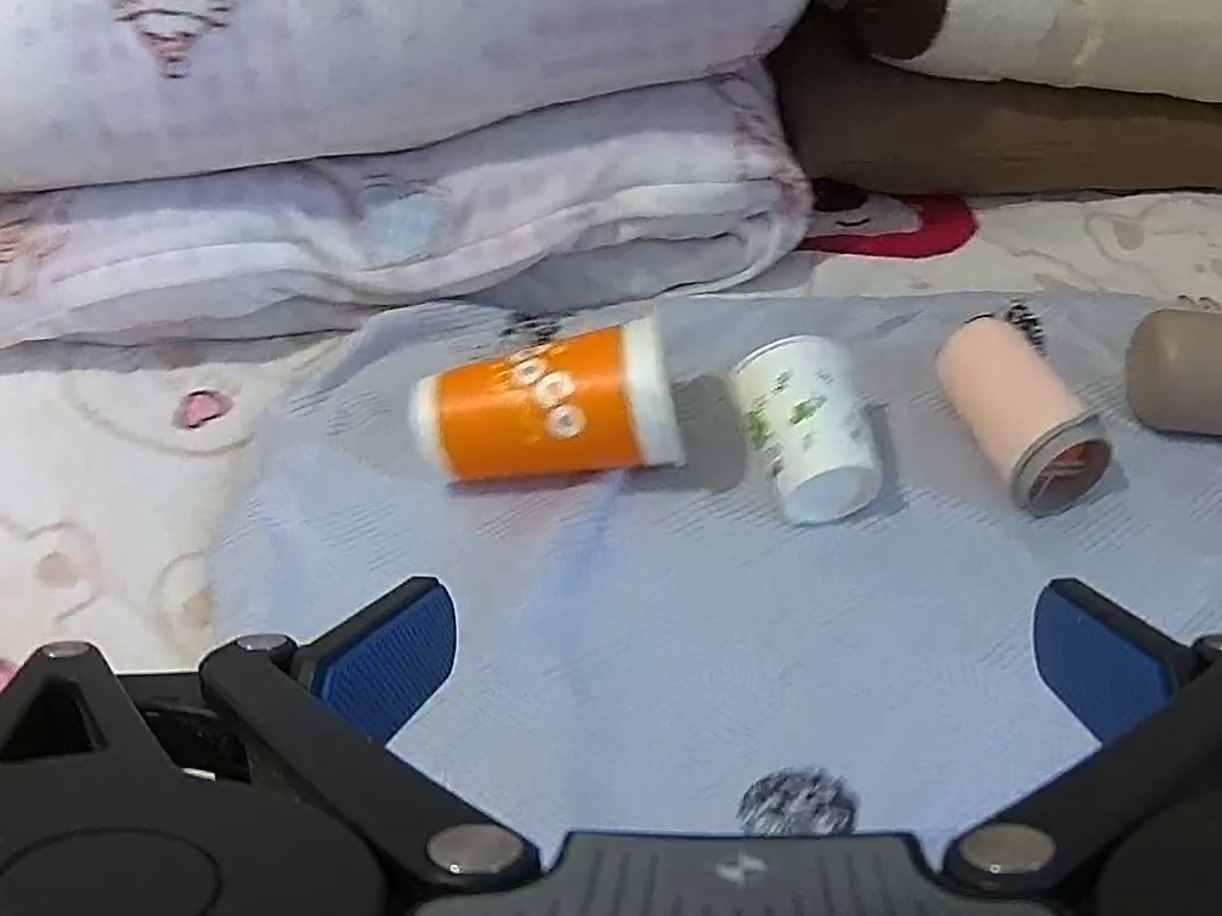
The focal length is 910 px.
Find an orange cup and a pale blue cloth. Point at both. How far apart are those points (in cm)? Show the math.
Orange cup: at (572, 406), depth: about 44.7 cm
Pale blue cloth: at (660, 646), depth: about 41.6 cm
Difference in the image plane: about 12.2 cm
Depth difference = 44.7 - 41.6 = 3.1 cm
Distance = sqrt(difference in the image plane^2 + depth difference^2) = sqrt(12.2^2 + 3.1^2) = 12.6 cm
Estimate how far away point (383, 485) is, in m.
0.48
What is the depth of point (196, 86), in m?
0.45
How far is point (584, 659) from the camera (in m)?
0.41
